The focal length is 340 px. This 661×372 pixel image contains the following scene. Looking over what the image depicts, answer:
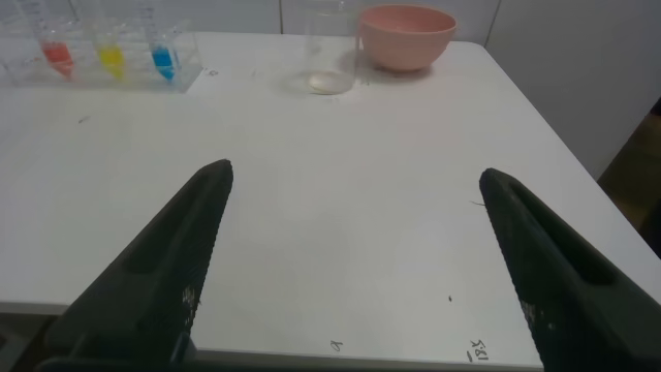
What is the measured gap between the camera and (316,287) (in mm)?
245

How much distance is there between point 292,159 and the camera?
0.358 meters

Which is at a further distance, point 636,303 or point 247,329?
point 247,329

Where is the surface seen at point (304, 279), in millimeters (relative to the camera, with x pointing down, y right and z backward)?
(67, -18, -250)

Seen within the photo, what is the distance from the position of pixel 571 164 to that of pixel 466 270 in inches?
8.15

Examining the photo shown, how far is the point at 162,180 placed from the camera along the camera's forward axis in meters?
0.329

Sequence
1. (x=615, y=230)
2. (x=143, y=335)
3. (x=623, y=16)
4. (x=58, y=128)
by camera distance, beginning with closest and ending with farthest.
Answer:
(x=143, y=335) → (x=615, y=230) → (x=58, y=128) → (x=623, y=16)

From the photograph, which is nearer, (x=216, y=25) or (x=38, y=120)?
(x=38, y=120)

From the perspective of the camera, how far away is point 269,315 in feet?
0.749

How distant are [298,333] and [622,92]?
2.791 feet

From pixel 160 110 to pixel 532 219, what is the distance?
1.465 feet

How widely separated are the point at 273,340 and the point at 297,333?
16mm

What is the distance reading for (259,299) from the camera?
237 millimetres

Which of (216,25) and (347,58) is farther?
(216,25)

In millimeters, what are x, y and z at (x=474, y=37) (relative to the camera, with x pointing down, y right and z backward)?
(-294, 284, -645)

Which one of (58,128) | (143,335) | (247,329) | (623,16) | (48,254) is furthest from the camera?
(623,16)

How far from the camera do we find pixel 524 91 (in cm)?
71.1

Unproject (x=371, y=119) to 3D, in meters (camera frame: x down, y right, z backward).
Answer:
(-0.088, 0.055, -0.423)

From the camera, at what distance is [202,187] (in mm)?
102

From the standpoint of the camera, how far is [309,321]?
8.88 inches

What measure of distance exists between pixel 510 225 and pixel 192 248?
0.092 metres

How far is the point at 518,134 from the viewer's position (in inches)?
15.87

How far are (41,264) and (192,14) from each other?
54.8 cm
